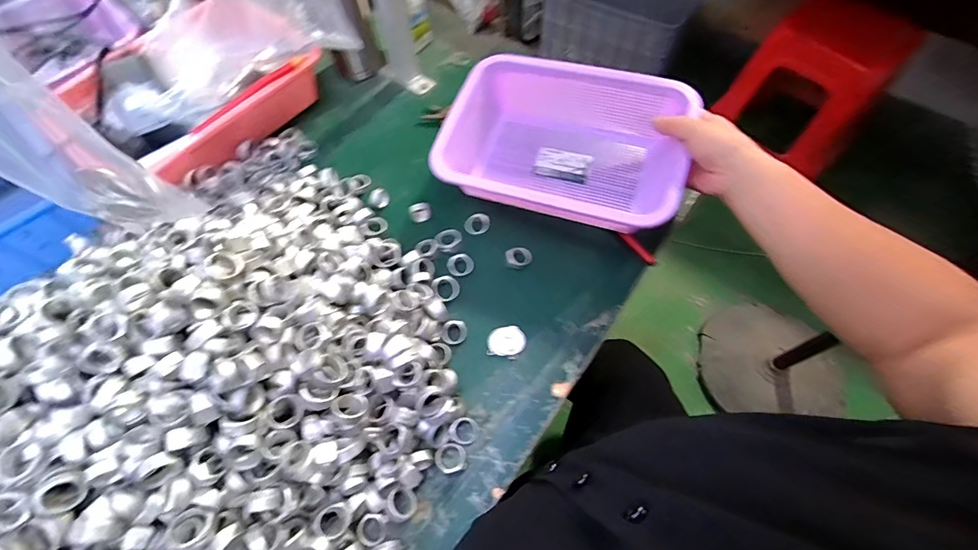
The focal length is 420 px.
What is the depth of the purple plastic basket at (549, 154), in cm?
48.9
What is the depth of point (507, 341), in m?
0.44
